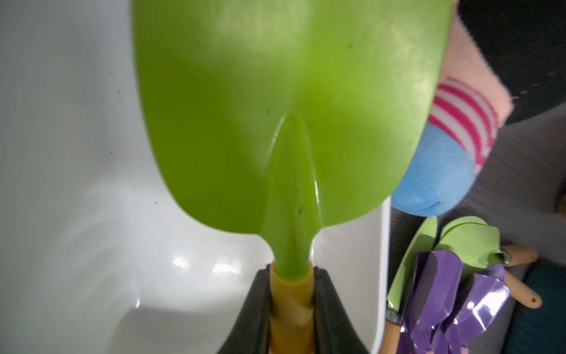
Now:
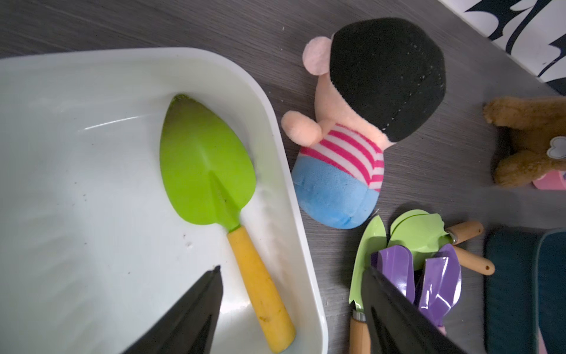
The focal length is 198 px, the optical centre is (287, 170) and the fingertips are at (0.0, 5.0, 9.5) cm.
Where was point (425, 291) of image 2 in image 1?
[464, 307]
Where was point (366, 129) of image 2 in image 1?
[492, 92]
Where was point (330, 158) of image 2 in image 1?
[438, 117]
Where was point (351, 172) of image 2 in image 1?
[463, 142]
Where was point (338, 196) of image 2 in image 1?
[436, 171]
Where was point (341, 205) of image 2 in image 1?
[437, 183]
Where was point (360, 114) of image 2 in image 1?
[495, 68]
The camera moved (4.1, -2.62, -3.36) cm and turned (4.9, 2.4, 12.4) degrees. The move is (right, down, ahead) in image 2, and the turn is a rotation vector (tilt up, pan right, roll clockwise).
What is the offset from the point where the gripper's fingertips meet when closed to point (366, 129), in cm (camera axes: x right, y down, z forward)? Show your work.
Same point in image 1: (492, 92)
Lens distortion: small
Corrected for the turn = (492, 92) rotated by (-4.9, -2.4, -12.4) degrees = (451, 76)
Parallax in x = 451 − 366 = 85 px
Pixels from centre = 451 − 287 = 164 px
Depth = (focal length × move right − pixels from centre × move ahead) ÷ parallax = (198 × 4.1 − 164 × (-3.36)) ÷ 85 = (811.8 − (-551.04)) ÷ 85 = 1362.84 ÷ 85 = 16.0 cm
Right of the camera ≈ 6.4 cm
Down from the camera ≈ -3.1 cm
From the fingertips = (right, down, depth) − fingertips = (6.4, -3.1, 16.0) − (0.0, 5.0, 9.5) = (6.4, -8.1, 6.5) cm
Between the fingers? no
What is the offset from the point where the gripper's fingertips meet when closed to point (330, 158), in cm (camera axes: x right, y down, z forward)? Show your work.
Same point in image 1: (438, 117)
Lens distortion: small
Corrected for the turn = (438, 117) rotated by (-4.9, -2.4, -12.4) degrees = (410, 107)
Parallax in x = 410 − 330 = 80 px
Pixels from centre = 410 − 287 = 123 px
Depth = (focal length × move right − pixels from centre × move ahead) ÷ parallax = (198 × 4.1 − 123 × (-3.36)) ÷ 80 = (811.8 − (-413.28)) ÷ 80 = 1225.08 ÷ 80 = 15.3 cm
Right of the camera = (x − centre x) × depth ÷ focal length = (330 − 287) × 15.3 ÷ 198 = 3.3 cm
Down from the camera = (y − centre y) × depth ÷ focal length = (158 − 170) × 15.3 ÷ 198 = -0.9 cm
From the fingertips = (right, down, depth) − fingertips = (3.3, -0.9, 15.3) − (0.0, 5.0, 9.5) = (3.3, -5.9, 5.8) cm
Between the fingers? no
